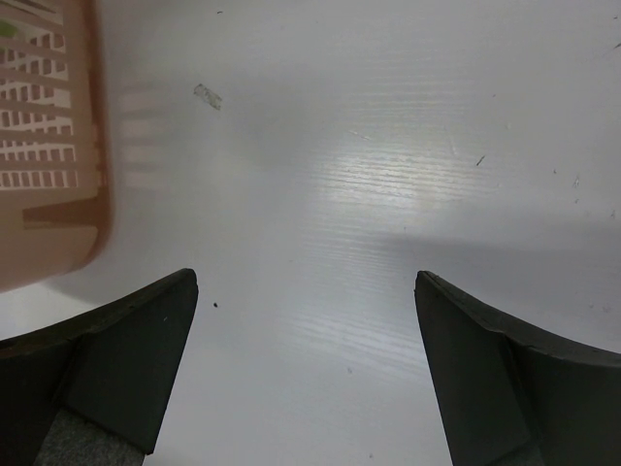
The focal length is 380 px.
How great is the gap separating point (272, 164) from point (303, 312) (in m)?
0.108

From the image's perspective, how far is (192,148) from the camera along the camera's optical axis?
30.6 centimetres

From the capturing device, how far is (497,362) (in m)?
0.081

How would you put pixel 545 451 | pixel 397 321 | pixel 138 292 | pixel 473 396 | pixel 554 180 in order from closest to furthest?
pixel 545 451 → pixel 473 396 → pixel 138 292 → pixel 554 180 → pixel 397 321

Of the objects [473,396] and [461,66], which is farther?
[461,66]

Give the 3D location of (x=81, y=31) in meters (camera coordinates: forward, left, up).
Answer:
(0.326, 0.205, 0.172)

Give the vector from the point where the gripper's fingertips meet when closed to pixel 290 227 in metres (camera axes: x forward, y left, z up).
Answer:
(0.121, 0.014, 0.021)

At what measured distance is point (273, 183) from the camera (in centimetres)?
27.3

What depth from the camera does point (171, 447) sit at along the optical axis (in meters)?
0.367

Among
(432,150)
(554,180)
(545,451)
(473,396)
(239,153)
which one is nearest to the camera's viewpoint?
(545,451)

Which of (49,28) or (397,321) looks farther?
(49,28)

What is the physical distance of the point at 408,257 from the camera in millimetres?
233

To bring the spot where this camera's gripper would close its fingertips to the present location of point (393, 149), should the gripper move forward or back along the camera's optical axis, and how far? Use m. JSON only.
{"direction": "forward", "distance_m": 0.080}

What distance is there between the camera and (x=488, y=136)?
0.670ft

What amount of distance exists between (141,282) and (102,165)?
4.51 inches

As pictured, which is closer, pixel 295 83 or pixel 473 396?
pixel 473 396

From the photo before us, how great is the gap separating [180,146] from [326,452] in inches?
10.41

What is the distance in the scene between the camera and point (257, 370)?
0.301 metres

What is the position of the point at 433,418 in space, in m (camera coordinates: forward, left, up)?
(0.237, -0.072, -0.118)

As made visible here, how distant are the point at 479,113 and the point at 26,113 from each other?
32.2 centimetres

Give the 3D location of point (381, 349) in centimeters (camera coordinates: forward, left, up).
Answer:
(24.8, -4.1, -7.8)

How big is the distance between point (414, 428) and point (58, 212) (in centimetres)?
32.3

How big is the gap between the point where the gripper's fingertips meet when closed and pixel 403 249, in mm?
103

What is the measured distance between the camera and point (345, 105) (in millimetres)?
240

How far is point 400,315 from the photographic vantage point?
9.44 inches

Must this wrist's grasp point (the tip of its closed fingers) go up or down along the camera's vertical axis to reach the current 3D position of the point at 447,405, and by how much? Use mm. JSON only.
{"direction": "down", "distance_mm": 33}

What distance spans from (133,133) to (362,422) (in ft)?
0.997
